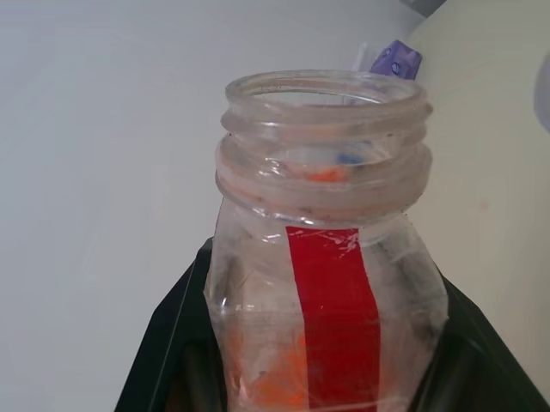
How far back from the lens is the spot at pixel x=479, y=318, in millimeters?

about 70 millimeters

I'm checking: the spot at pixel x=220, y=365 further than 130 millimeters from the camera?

no

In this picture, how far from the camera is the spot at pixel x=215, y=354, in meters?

about 0.063 meters

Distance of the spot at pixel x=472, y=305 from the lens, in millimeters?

about 74 millimeters

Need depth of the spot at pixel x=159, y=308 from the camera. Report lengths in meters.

about 0.068 meters

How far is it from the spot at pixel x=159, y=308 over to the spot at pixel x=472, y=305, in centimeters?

about 6.7 centimeters

